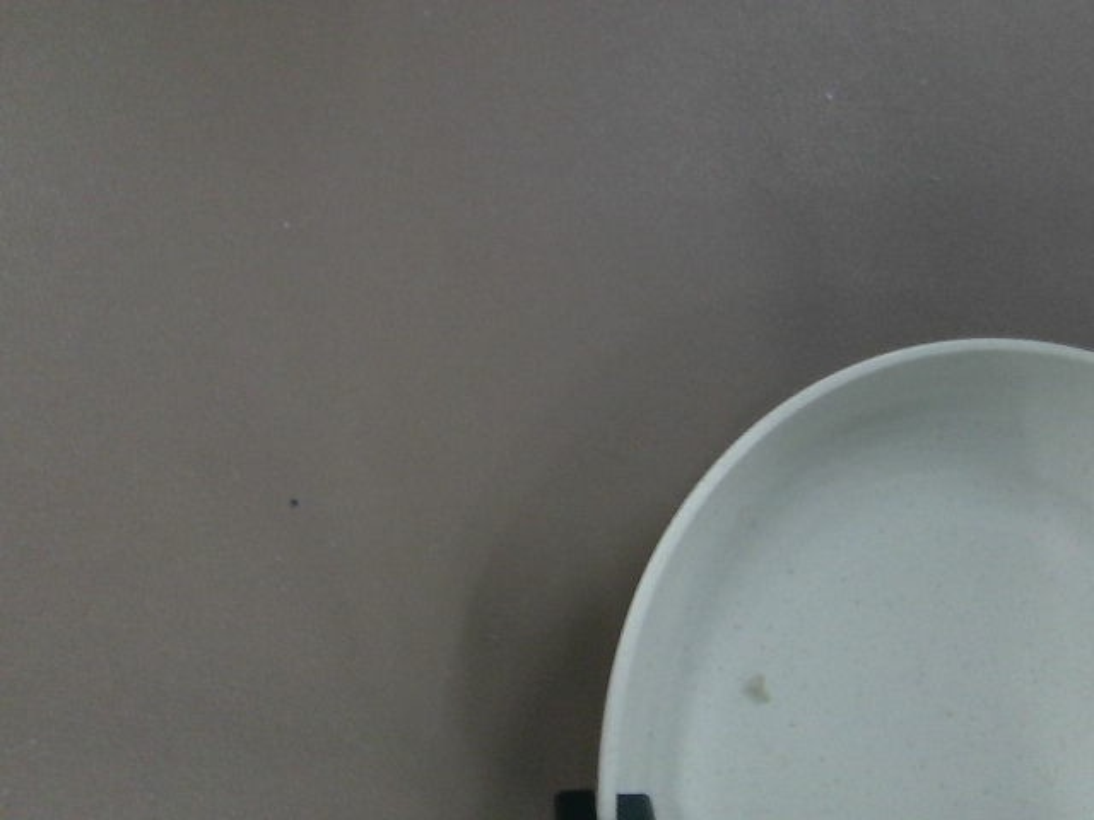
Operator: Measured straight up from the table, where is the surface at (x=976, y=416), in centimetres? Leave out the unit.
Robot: 1.6
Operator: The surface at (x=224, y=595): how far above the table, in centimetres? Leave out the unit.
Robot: 0.0
